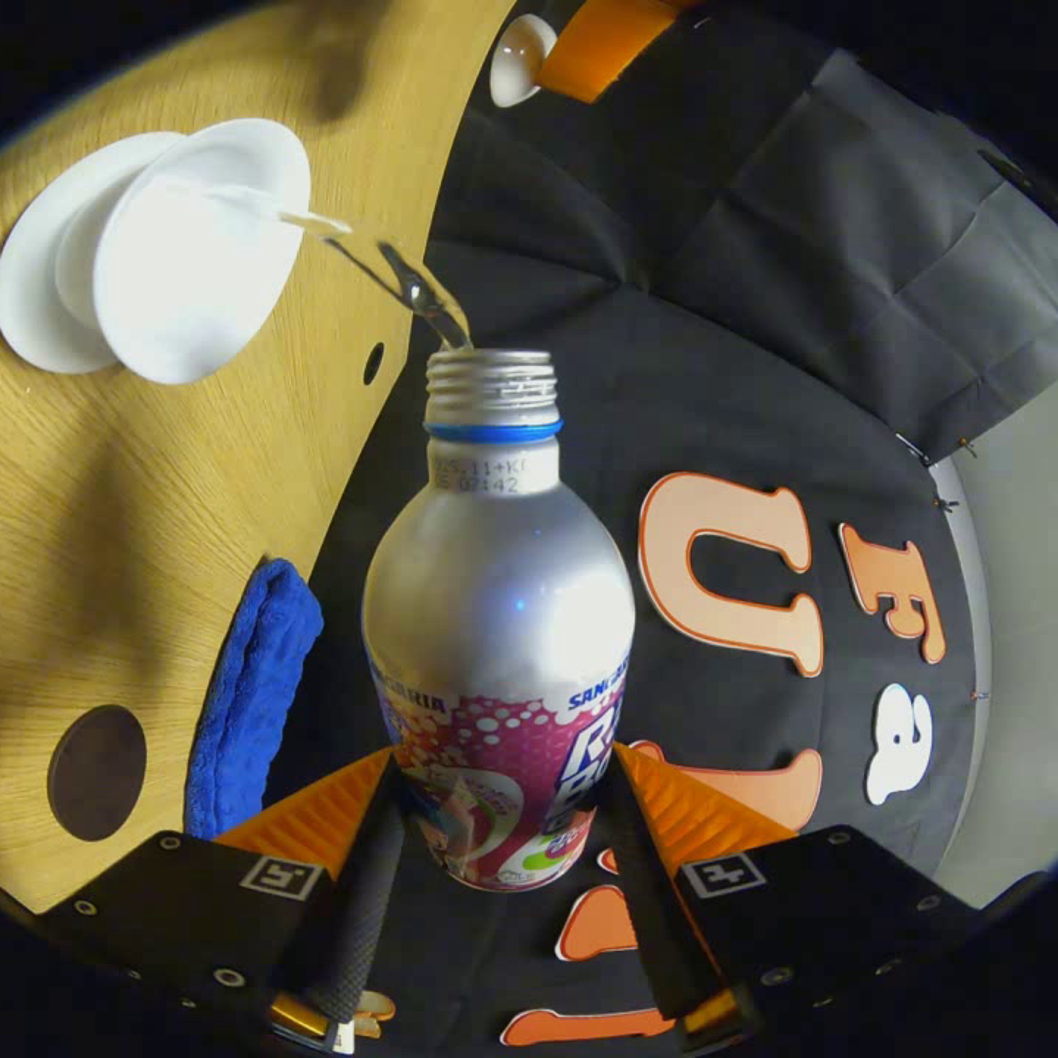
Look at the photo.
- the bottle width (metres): 0.052
